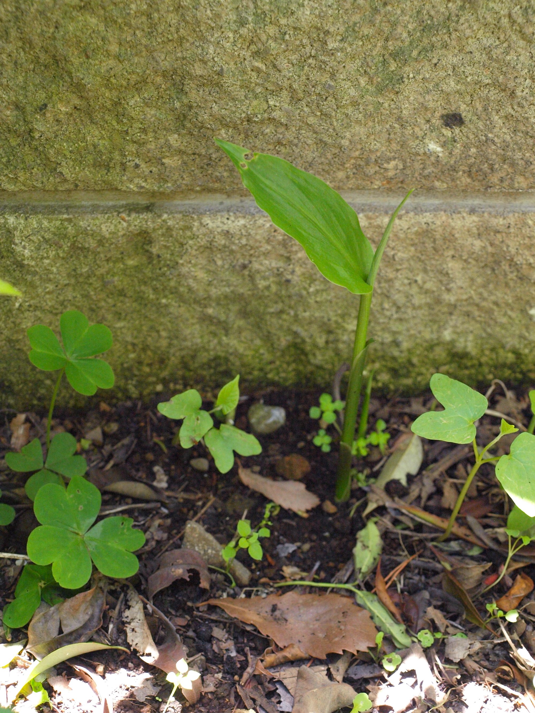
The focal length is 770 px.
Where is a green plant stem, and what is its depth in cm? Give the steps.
Position in the image: (353, 401)
Opposite edges: (340, 502), (369, 292)
Size in pixels = √((369 − 340)² + (502 − 292)²) = 212 px
True size ≈ 10.3 cm
Depth = focal length × true size ÷ size in pixels = 770 × 10.3 ÷ 212 = 37.4 cm
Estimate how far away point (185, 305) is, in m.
0.405
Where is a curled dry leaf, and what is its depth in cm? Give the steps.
Position in the image: (306, 621)
Opposite edges: (205, 603), (376, 633)
Size in pixels = √((376 − 205)² + (633 − 603)²) = 174 px
True size ≈ 7.9 cm
Depth = focal length × true size ÷ size in pixels = 770 × 7.9 ÷ 174 = 35.0 cm
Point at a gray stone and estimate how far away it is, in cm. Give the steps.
Position in the image: (213, 551)
Opposite edges: (185, 528), (248, 582)
Size in pixels = √((248 − 185)² + (582 − 528)²) = 83 px
True size ≈ 4.0 cm
Depth = focal length × true size ÷ size in pixels = 770 × 4.0 ÷ 83 = 37.1 cm
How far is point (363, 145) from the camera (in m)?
0.367
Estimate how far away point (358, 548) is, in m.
0.381
